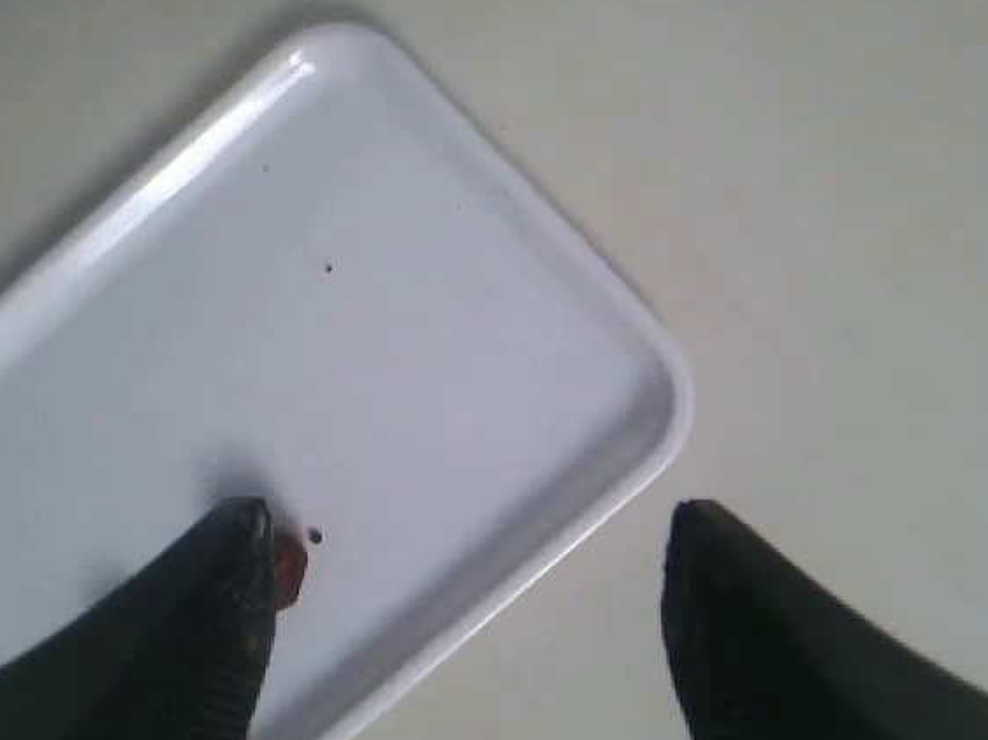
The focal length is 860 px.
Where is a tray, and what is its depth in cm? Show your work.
Position in the image: (435, 373)
Endpoints: (9, 660), (535, 183)
Apparent span = √((535 - 9)² + (660 - 183)²) = 710 px
Physical span ≈ 24.3 cm
Depth = focal length × physical span / apparent span = 860 × 24.3 / 710 = 29.4 cm
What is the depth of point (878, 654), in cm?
8.0
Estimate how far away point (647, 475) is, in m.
0.269
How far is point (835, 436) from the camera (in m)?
0.268
